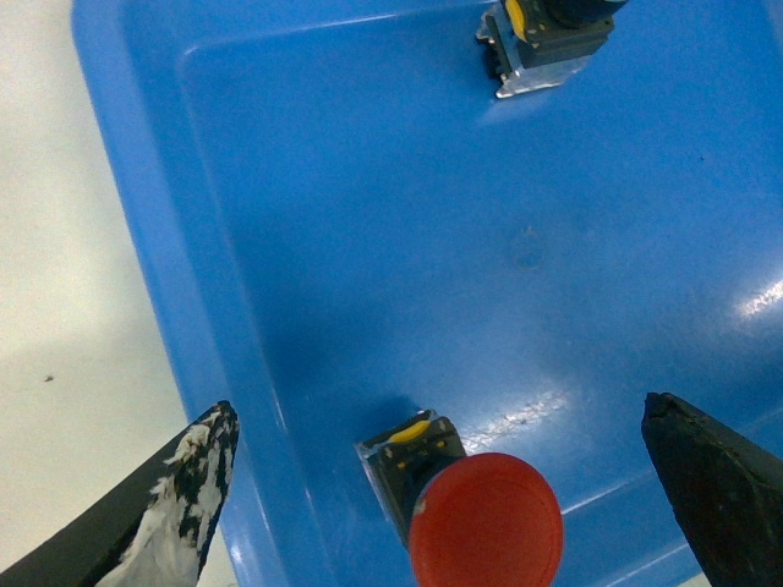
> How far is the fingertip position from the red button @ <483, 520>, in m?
0.031
